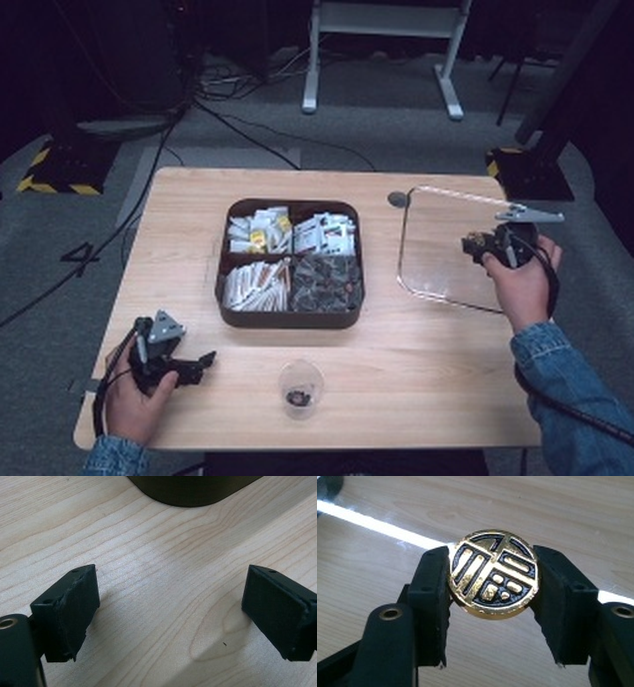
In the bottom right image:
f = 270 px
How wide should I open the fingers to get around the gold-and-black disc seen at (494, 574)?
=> The gold-and-black disc seen at (494, 574): about 2.9 centimeters.
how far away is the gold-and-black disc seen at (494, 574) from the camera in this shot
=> Maybe 9.0 centimeters.
